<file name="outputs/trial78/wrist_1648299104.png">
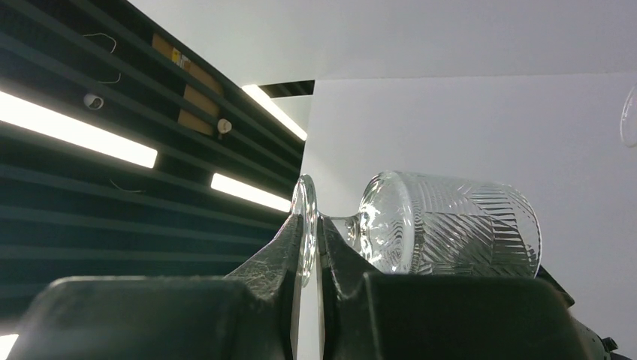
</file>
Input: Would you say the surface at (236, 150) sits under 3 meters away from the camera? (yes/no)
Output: Yes.
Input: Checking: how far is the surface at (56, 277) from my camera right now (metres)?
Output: About 1.4 meters.
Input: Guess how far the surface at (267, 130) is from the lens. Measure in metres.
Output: About 2.7 meters.
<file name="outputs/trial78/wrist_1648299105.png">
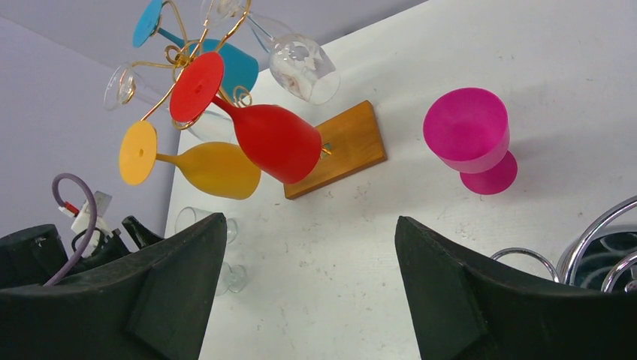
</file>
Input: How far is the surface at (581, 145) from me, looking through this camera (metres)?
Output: About 0.4 meters.
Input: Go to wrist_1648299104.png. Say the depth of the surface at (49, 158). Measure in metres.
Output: About 1.3 meters.
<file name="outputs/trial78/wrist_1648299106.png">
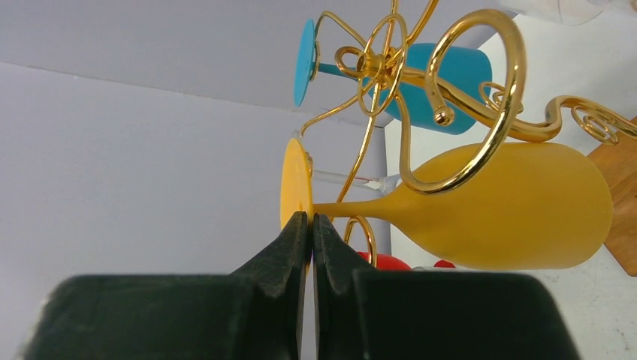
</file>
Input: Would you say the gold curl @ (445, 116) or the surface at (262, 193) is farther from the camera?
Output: The surface at (262, 193).
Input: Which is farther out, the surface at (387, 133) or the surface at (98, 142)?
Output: The surface at (387, 133).
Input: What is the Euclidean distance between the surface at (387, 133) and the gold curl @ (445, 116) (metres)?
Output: About 0.7 meters.
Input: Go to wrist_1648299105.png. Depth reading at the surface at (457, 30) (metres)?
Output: About 0.6 meters.
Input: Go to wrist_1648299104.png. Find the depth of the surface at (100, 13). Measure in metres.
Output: About 1.4 meters.
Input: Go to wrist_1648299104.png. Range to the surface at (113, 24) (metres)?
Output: About 1.5 meters.
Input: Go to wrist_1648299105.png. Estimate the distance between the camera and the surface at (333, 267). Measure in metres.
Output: About 0.6 meters.
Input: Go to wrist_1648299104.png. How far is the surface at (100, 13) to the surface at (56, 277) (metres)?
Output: About 1.2 meters.
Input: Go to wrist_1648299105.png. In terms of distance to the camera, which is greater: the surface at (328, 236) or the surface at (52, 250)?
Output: The surface at (328, 236).
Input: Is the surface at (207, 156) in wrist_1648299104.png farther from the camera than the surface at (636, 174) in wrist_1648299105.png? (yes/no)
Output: Yes.
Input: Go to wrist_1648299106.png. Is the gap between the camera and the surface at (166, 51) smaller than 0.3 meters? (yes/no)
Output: No.
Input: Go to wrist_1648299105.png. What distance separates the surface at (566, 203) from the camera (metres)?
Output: About 0.4 meters.
